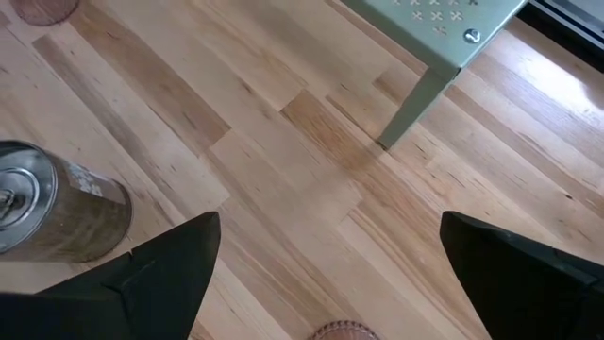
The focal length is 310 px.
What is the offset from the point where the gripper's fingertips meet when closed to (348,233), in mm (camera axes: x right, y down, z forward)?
(26, 38, 164)

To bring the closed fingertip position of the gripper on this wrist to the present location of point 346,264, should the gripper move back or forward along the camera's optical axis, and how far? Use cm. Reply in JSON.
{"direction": "forward", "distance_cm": 15.6}

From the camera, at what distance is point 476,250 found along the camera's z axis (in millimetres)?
88

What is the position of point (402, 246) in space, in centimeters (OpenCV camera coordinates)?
(8.4, 6.8, 27.0)

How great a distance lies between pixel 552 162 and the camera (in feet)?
0.966

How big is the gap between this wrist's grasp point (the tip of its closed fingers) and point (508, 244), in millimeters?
52

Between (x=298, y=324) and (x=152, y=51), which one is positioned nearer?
(x=298, y=324)

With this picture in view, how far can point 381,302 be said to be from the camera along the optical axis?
0.256m

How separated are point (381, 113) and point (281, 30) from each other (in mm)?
145

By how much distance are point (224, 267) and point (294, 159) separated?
0.116 m

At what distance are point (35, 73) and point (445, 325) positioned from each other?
46.7cm

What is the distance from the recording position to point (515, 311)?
7.5 centimetres

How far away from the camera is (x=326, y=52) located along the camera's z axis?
0.330 meters

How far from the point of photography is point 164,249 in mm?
74

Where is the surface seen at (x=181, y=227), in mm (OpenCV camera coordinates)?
(-37, 17, 90)

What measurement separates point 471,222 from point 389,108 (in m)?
0.233

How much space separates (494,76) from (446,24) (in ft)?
0.634

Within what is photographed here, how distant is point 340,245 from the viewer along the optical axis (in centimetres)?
27.0

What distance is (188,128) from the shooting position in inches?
11.84

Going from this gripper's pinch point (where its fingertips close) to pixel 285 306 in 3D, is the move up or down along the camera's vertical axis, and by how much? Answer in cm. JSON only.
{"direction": "down", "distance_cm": 9.5}

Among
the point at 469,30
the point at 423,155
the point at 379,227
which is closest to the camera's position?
the point at 469,30

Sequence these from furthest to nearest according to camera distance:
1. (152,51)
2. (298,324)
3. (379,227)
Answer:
1. (152,51)
2. (379,227)
3. (298,324)

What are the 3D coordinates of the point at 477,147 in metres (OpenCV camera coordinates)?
(0.166, -0.022, 0.298)

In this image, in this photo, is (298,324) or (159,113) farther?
(159,113)

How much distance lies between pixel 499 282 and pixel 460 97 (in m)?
0.279

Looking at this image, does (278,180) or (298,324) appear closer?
(298,324)

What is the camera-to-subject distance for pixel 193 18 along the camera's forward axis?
0.342m
